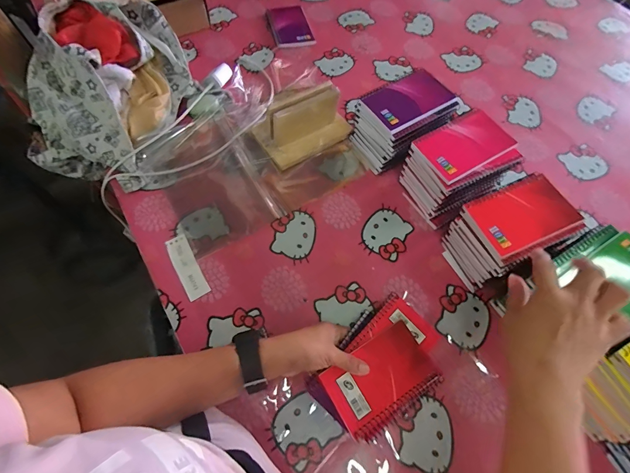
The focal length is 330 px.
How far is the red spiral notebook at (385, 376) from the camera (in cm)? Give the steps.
Opposite edges: (337, 414), (426, 353)
Real size ≈ 13.4 cm
Size in the image = √((426 - 337)² + (414 - 353)²) = 108 px
Distance = focal length · real size / size in the image = 330 · 13.4 / 108 = 40.9 cm
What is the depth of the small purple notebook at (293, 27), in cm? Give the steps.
Opposite edges: (269, 30), (308, 24)
Real size ≈ 8.9 cm
Size in the image = √((308 - 269)² + (30 - 24)²) = 39 px
Distance = focal length · real size / size in the image = 330 · 8.9 / 39 = 75.3 cm
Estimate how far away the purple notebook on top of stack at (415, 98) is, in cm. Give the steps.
Opposite edges: (360, 102), (458, 98)
Real size ≈ 15.2 cm
Size in the image = √((458 - 360)² + (102 - 98)²) = 98 px
Distance = focal length · real size / size in the image = 330 · 15.2 / 98 = 51.2 cm
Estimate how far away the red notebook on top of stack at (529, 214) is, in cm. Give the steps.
Opposite edges: (477, 238), (564, 197)
Real size ≈ 12.4 cm
Size in the image = √((564 - 477)² + (238 - 197)²) = 96 px
Distance = focal length · real size / size in the image = 330 · 12.4 / 96 = 42.6 cm
